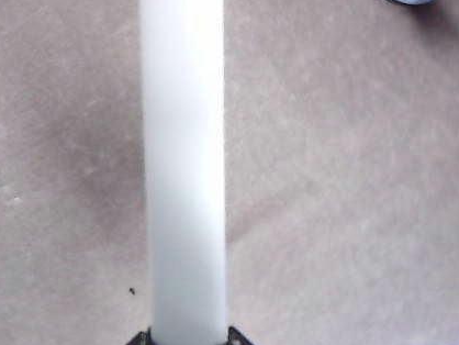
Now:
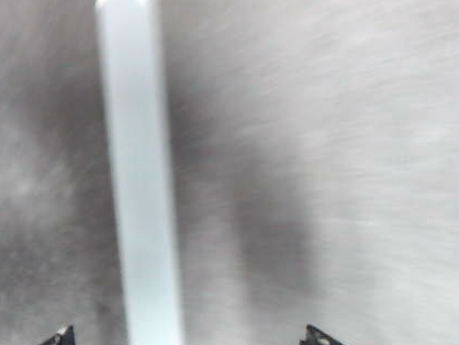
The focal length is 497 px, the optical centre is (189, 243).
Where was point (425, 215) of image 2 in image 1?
[317, 105]
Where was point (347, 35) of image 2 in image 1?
[236, 20]
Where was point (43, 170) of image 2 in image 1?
[94, 158]
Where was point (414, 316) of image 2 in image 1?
[329, 164]
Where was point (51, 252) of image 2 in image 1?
[114, 198]
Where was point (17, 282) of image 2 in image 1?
[103, 219]
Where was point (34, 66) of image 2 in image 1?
[70, 106]
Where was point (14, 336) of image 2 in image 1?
[112, 245]
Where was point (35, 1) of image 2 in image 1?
[57, 71]
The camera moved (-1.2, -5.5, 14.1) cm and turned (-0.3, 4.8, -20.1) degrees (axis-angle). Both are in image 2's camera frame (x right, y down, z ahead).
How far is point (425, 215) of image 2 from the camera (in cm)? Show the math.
Same point in image 1: (317, 105)
Lens distortion: small
Without the rotation = (317, 105) rotated by (0.3, -4.8, 20.1) degrees = (313, 149)
Disparity in x = 313 - 425 = -112 px
Pixels from centre = 313 - 189 = 124 px
Depth = (focal length × move right - pixels from centre × move ahead) / disparity = (497 × (-1.2) - 124 × 14.1) / (-112) = (-596.4 - 1748.4) / (-112) = -2344.8 / (-112) = 20.9 cm
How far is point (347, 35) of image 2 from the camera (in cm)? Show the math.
Same point in image 1: (236, 20)
Lens distortion: small
Without the rotation = (236, 20) rotated by (0.3, -4.8, 20.1) degrees = (269, 42)
Disparity in x = 269 - 347 = -78 px
Pixels from centre = 269 - 189 = 80 px
Depth = (focal length × move right - pixels from centre × move ahead) / disparity = (497 × (-1.2) - 80 × 14.1) / (-78) = (-596.4 - 1128) / (-78) = -1724.4 / (-78) = 22.1 cm
